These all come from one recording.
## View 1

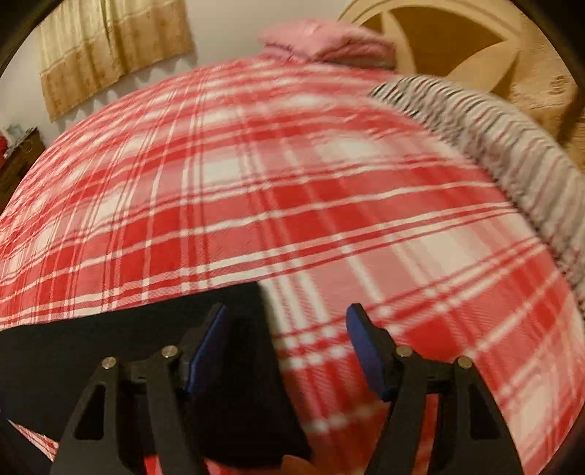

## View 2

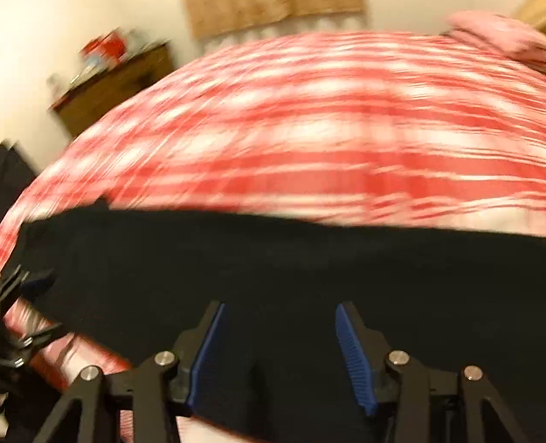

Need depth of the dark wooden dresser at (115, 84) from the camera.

1700 mm, roughly.

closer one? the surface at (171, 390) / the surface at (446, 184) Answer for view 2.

The closer one is the surface at (171, 390).

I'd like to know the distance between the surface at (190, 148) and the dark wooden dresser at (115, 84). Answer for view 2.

Roughly 2085 mm in a straight line.

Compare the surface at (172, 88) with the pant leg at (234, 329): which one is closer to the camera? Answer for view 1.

The pant leg at (234, 329) is nearer the lens.

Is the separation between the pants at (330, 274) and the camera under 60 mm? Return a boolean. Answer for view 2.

False

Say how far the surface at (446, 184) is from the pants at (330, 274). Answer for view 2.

Around 139 mm, point to point.

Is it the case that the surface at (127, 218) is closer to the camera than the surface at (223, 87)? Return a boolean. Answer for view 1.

True

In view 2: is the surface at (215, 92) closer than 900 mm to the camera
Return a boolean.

True

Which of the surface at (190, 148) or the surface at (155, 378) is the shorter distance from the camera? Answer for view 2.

Pretty sure it's the surface at (155, 378).

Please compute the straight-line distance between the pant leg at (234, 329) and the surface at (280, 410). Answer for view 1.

Estimated: 52 mm.

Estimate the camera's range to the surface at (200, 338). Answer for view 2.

81 mm or so.

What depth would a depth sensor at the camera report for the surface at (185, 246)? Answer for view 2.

205 mm or so.

